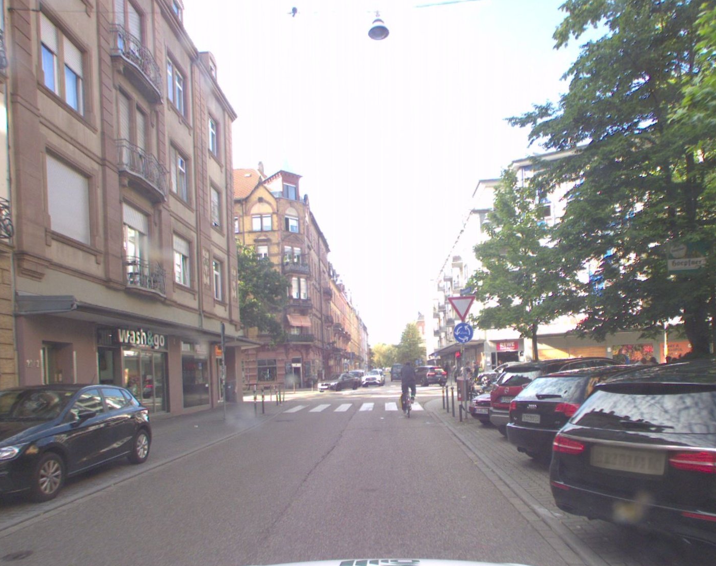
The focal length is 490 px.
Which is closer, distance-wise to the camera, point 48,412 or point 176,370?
point 48,412

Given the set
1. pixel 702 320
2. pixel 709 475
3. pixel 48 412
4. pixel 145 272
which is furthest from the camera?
pixel 145 272

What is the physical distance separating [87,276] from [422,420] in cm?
1024

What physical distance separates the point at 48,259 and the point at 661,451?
1355 centimetres

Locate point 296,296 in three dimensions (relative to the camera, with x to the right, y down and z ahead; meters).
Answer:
(-6.73, 1.71, 55.09)

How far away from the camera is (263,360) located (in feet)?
170

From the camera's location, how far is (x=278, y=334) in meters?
43.0

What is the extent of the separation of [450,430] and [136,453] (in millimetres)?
7171

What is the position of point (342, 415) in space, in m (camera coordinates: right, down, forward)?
(-0.55, 4.57, 16.67)

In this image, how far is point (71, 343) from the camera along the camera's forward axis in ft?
41.5

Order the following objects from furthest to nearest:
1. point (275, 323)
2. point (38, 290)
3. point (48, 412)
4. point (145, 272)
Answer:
point (275, 323), point (145, 272), point (38, 290), point (48, 412)

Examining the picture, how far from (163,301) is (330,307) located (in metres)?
53.0

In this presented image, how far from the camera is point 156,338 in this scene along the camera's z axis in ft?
52.8

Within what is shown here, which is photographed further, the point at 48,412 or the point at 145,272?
the point at 145,272

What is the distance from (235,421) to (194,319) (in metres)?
6.71

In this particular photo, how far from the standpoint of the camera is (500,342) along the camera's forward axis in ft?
135

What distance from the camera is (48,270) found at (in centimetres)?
1243

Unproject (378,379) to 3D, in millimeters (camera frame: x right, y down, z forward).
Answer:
(1991, 9400, 47256)

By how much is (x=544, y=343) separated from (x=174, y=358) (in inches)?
1171

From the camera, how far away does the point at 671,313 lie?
470 inches

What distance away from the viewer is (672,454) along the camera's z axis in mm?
3256

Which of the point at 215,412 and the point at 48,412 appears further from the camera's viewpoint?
the point at 215,412

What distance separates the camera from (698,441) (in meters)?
3.09
